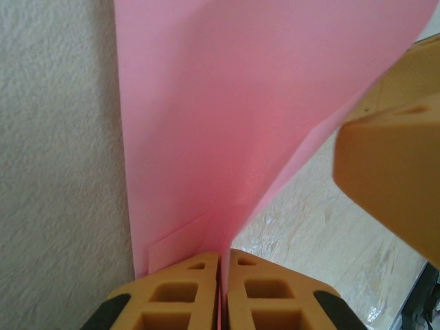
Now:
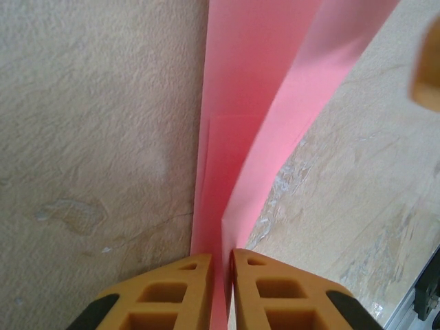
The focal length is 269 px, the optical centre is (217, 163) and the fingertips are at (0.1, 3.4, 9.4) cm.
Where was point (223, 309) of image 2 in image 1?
out of view
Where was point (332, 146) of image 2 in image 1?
[300, 214]
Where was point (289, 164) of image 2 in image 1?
[256, 243]
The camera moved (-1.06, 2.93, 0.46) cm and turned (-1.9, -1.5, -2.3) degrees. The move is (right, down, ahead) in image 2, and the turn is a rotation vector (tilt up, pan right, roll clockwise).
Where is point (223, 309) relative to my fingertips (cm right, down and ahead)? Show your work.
Same point in image 1: out of view, so can't triangulate
Depth ≈ 9.0 cm
Right of the camera = (x − centre x) × depth / focal length = (223 − 217) × 9.0 / 269 = 0.2 cm
Down from the camera = (y − centre y) × depth / focal length = (309 − 163) × 9.0 / 269 = 4.9 cm
From the fingertips = (right, down, depth) − fingertips = (0.2, 4.9, 9.0) − (0.1, 3.4, 9.4) = (0.1, 1.5, -0.4) cm
Between the fingers? maybe
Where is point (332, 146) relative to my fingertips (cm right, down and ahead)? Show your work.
Same point in image 1: (300, 214)
Lens distortion: small
With the camera's turn undone = (300, 214) rotated by (1.9, 1.5, 2.3) degrees = (305, 209)
Parallax in y = 209 − 146 = 63 px
Pixels from centre = 209 − 163 = 46 px
Depth = (focal length × move down − pixels from centre × move ahead) / parallax = (269 × 2.93 − 46 × 0.46) / 63 = (788.17 − 21.16) / 63 = 767.01 / 63 = 12.2 cm
Right of the camera = (x − centre x) × depth / focal length = (332 − 217) × 12.2 / 269 = 5.2 cm
Down from the camera = (y − centre y) × depth / focal length = (146 − 163) × 12.2 / 269 = -0.8 cm
From the fingertips = (right, down, depth) − fingertips = (5.2, -0.8, 12.2) − (0.1, 3.4, 9.4) = (5.1, -4.2, 2.8) cm
Between the fingers? no
